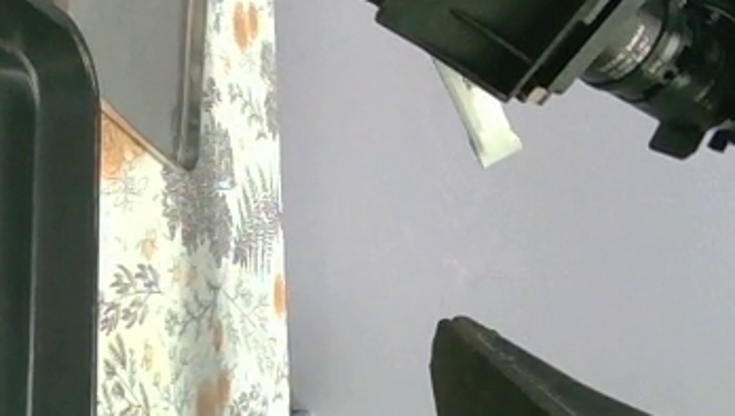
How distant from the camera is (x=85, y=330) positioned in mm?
382

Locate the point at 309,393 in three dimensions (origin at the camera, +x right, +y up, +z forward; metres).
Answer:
(-0.061, -0.186, 0.909)

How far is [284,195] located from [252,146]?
16.4 cm

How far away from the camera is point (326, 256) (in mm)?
904

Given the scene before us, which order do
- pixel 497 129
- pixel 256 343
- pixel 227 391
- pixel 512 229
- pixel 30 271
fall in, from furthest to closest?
pixel 512 229
pixel 256 343
pixel 227 391
pixel 497 129
pixel 30 271

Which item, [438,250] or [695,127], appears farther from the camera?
[438,250]

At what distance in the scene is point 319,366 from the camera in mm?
908

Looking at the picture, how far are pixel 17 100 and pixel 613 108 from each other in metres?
0.618

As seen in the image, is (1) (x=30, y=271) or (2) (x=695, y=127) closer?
(1) (x=30, y=271)

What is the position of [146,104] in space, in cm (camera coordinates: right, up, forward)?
(-12.9, 6.0, 51.7)

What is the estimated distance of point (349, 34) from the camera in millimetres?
896

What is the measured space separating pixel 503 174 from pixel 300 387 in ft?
0.938

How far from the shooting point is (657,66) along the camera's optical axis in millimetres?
496

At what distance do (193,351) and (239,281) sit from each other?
115 millimetres

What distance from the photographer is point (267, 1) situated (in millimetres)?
817

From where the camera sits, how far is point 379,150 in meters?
0.896

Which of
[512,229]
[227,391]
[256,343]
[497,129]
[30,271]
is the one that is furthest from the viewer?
[512,229]

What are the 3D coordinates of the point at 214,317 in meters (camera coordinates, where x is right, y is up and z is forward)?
(-0.109, -0.078, 0.633)

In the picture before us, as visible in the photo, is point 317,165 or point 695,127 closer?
point 695,127

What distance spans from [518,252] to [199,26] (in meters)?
0.409

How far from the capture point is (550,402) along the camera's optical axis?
107 mm

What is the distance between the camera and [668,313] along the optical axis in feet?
2.844
